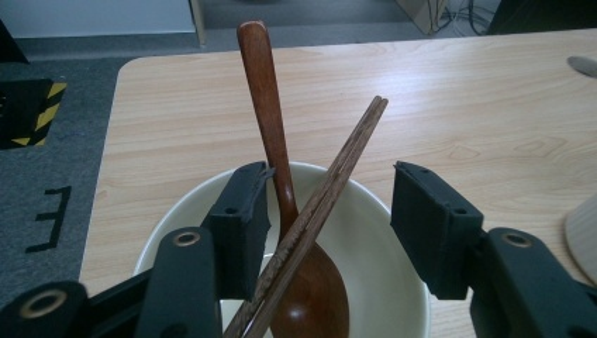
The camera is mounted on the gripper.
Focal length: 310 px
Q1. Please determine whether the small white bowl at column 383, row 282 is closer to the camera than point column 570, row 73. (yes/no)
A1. Yes.

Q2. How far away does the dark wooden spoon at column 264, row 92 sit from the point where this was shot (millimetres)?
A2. 159 millimetres.

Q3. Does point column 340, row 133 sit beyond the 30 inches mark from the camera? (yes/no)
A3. No.

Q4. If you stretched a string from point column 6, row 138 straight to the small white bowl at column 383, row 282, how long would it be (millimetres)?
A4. 1326 millimetres.

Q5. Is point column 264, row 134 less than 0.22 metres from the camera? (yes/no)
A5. Yes.

